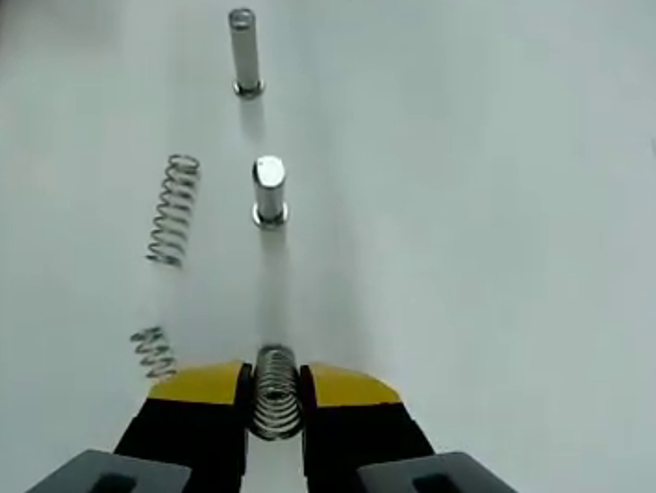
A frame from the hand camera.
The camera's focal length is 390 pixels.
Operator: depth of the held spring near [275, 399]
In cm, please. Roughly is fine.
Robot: Roughly 11 cm.
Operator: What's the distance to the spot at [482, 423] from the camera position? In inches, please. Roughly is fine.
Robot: It's about 7 in away.
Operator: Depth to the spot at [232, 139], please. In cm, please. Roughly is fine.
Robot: 19 cm.
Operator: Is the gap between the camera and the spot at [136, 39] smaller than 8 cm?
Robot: No
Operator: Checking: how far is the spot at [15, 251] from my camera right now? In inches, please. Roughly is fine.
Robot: Around 6 in.
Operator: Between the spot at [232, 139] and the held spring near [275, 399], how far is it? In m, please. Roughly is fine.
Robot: Roughly 0.13 m.
